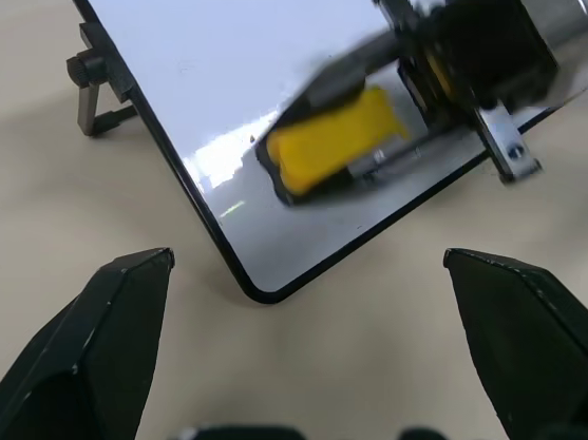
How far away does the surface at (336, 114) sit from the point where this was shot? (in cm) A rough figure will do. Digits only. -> 17
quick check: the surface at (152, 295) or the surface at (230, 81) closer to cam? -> surface at (152, 295)
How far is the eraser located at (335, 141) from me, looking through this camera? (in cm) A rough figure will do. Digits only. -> 17
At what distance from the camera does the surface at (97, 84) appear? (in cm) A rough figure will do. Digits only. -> 16
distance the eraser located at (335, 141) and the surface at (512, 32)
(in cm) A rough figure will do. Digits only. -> 7
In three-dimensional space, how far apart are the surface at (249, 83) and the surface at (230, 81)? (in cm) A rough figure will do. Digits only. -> 1
